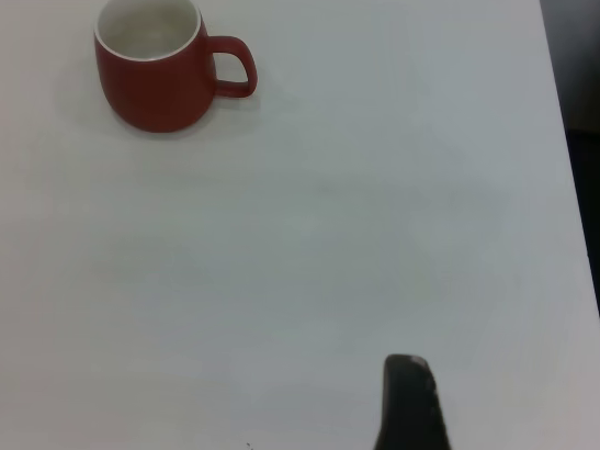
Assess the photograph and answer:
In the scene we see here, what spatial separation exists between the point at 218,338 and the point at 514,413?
0.209m

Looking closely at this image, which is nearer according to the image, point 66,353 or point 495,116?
point 66,353

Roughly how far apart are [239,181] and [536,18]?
0.328 metres

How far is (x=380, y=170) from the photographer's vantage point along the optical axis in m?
0.545

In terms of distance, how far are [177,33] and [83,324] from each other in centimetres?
25.8

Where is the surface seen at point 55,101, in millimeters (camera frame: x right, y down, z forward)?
(-206, -104, 564)

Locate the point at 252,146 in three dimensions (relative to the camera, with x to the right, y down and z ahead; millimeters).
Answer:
(-39, -65, 551)

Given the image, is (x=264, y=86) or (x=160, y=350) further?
(x=264, y=86)

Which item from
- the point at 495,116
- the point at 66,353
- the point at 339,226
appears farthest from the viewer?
the point at 495,116

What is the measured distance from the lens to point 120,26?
1.818ft

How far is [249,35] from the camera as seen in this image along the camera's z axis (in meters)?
0.607

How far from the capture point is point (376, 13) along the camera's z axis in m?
0.626

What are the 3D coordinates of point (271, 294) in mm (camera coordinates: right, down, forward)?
(-21, 51, 491)

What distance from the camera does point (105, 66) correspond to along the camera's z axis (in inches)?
20.32

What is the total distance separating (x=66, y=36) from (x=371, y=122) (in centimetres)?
28.2

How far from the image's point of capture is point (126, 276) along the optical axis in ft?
1.616

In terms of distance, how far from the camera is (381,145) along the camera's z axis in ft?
1.829

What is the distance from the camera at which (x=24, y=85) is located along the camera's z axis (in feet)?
1.873

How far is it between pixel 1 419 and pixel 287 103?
325 mm

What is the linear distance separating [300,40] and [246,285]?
246mm

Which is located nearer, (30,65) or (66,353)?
(66,353)

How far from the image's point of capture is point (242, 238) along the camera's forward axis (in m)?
0.511

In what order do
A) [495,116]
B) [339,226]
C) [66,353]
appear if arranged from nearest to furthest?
[66,353], [339,226], [495,116]
